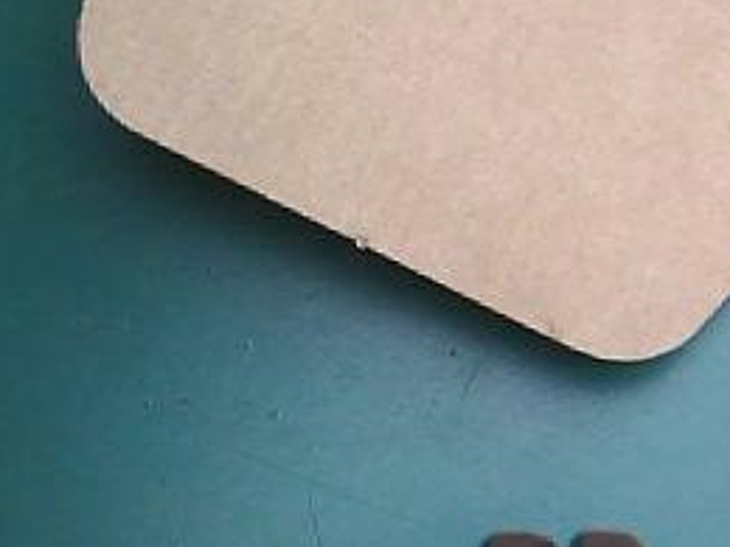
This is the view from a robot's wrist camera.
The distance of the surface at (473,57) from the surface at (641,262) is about 4.9 centimeters.
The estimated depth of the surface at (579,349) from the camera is 24.8 centimeters.
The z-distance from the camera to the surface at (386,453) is 26.8 centimeters.
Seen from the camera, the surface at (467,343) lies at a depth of 27.1 centimeters.
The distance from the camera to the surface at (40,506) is 27.1 centimeters.
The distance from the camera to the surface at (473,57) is 25.4 centimeters.
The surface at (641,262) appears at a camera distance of 24.9 centimeters.
